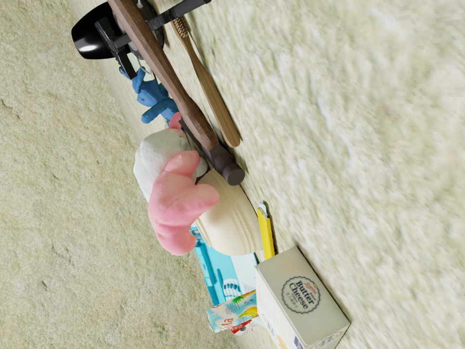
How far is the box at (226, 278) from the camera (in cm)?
86.7
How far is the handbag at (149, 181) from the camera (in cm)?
80.4
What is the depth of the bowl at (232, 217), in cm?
69.3
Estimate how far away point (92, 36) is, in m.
0.69
